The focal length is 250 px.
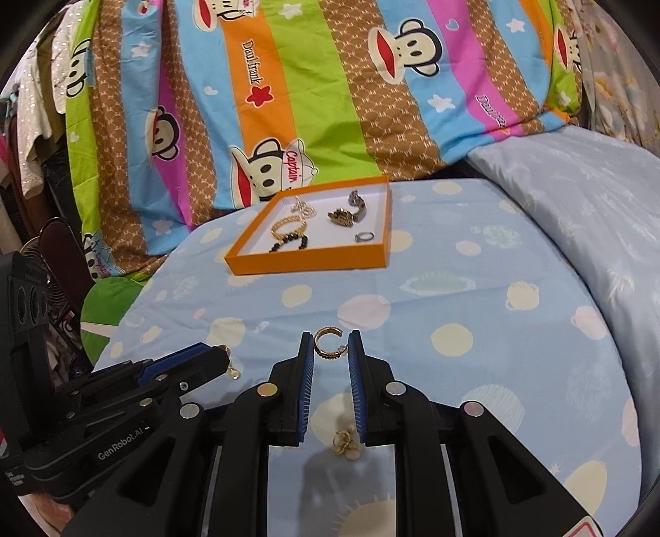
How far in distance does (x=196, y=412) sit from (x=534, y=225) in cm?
38.2

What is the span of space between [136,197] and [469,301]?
754 mm

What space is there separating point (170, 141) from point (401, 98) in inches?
25.95

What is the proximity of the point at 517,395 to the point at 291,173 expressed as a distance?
56.8 centimetres

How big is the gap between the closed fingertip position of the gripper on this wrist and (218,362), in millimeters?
74

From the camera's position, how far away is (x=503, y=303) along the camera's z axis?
0.194 m

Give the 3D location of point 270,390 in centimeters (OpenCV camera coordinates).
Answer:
(-2.0, 3.7, 7.7)

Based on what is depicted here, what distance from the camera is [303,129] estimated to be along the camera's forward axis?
1.682 ft

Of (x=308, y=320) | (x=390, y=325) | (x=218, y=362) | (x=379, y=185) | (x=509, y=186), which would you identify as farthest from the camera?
(x=379, y=185)

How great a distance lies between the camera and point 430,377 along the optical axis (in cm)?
16.8

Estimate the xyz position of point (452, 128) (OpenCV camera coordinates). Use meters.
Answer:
(0.258, -0.319, 0.434)

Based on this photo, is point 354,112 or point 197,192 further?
point 197,192

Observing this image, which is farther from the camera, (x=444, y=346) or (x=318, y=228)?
(x=318, y=228)

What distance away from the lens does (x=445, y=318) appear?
203 millimetres

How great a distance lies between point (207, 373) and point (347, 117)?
1.811 feet

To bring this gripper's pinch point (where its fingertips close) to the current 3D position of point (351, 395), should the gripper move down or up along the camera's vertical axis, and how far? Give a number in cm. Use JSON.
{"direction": "down", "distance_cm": 5.1}

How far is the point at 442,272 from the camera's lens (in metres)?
0.243

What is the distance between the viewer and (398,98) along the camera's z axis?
464 mm

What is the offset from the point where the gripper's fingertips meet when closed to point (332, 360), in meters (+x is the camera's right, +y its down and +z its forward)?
(0.000, 0.031, 0.074)

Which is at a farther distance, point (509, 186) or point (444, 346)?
point (509, 186)

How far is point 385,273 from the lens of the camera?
0.868 ft

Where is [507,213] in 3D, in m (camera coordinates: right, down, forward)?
(0.244, -0.090, 0.287)

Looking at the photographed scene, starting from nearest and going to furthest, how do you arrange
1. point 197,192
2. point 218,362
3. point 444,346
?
1. point 218,362
2. point 444,346
3. point 197,192

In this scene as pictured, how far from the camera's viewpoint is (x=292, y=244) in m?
0.358

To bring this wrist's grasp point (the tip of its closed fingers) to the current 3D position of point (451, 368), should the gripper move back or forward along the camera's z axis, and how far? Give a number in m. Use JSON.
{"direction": "forward", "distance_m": 0.039}

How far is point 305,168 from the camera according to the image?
54.7 cm

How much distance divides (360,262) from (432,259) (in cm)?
7.9
